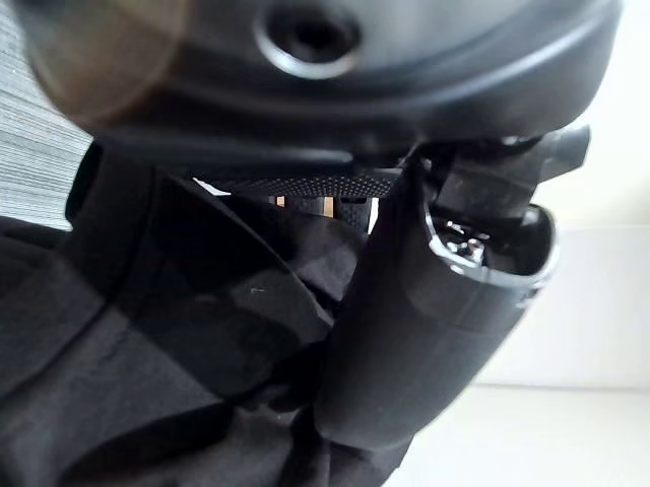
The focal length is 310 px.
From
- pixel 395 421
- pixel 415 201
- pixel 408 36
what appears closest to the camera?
pixel 408 36

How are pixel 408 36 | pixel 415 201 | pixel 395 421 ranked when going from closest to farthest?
pixel 408 36 → pixel 415 201 → pixel 395 421

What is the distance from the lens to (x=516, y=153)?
0.195 ft

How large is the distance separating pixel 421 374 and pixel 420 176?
51mm

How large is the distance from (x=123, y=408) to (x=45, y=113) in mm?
922

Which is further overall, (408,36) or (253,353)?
(253,353)

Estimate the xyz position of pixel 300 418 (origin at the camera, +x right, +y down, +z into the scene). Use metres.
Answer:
(-0.012, 0.049, 0.093)

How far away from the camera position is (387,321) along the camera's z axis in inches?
3.04

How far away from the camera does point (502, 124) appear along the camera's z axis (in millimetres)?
52

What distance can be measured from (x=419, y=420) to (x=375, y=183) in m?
0.071

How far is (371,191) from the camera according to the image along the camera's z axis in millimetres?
90

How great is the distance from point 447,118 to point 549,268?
41 millimetres

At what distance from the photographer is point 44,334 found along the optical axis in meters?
0.099

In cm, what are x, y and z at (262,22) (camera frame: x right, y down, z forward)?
(-1.1, -3.4, 4.6)

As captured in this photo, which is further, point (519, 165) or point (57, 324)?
point (57, 324)

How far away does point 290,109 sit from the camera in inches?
2.07

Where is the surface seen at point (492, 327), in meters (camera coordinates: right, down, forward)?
(0.035, 0.016, 0.070)

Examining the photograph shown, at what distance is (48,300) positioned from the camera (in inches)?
4.11

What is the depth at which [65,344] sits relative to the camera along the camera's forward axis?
3.82 inches

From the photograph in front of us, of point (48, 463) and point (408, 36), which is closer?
point (408, 36)

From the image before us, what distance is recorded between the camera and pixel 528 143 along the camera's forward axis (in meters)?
0.059
